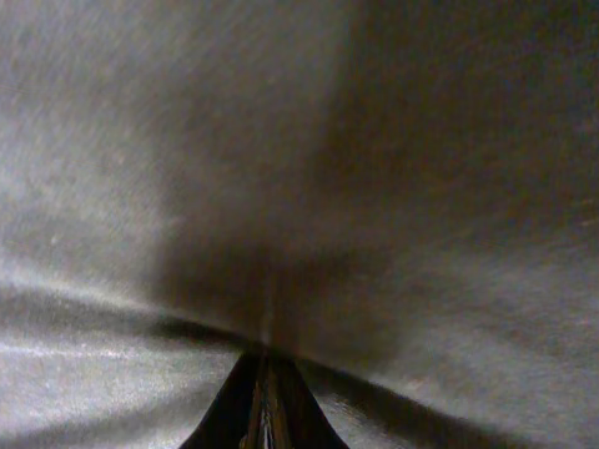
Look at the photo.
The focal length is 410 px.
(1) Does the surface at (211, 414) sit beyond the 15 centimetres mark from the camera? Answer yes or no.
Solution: No.
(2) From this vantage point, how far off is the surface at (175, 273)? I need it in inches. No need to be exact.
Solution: Approx. 3 inches.
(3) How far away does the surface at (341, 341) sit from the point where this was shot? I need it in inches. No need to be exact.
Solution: Approx. 3 inches.
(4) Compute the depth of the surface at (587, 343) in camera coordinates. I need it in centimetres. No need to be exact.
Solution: Approx. 8 centimetres.
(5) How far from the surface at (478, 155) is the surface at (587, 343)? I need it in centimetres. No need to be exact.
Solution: Approx. 4 centimetres.
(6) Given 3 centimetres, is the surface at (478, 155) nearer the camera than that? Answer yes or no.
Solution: No.
